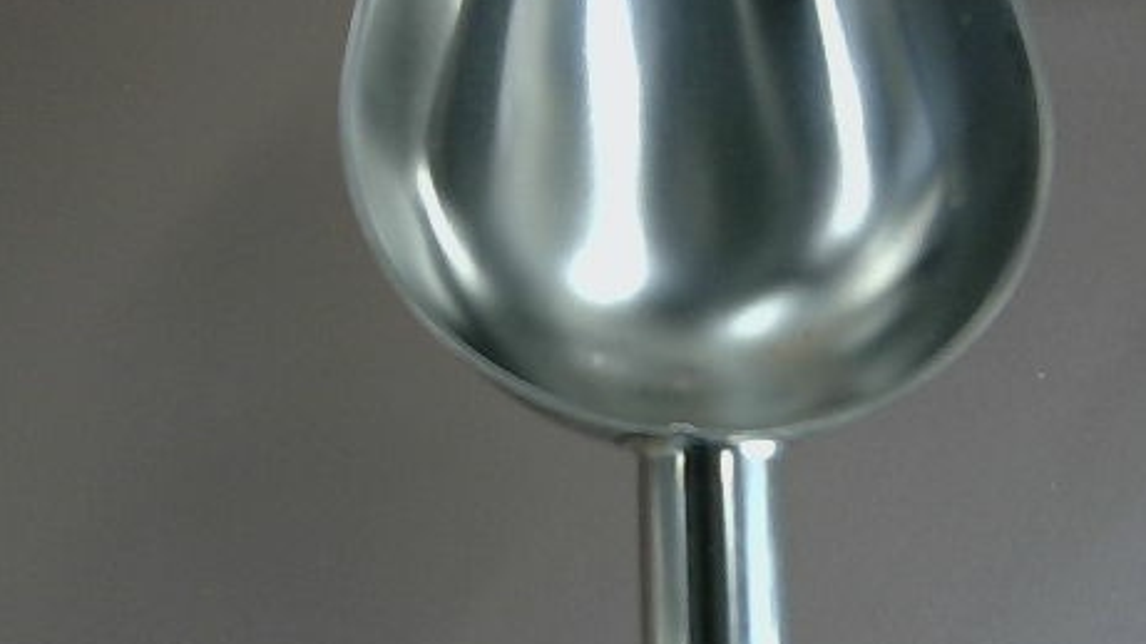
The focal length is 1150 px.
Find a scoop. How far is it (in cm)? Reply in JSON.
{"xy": [694, 113], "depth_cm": 12.9}
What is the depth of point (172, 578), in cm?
30.3
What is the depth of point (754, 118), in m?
0.13
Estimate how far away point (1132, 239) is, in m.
0.33
